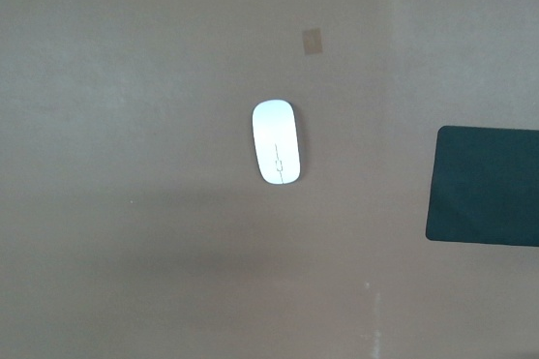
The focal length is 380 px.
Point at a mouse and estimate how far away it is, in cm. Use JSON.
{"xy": [274, 125], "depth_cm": 50.8}
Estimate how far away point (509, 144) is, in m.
0.506
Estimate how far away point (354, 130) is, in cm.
51.4
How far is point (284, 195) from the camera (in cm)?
54.6
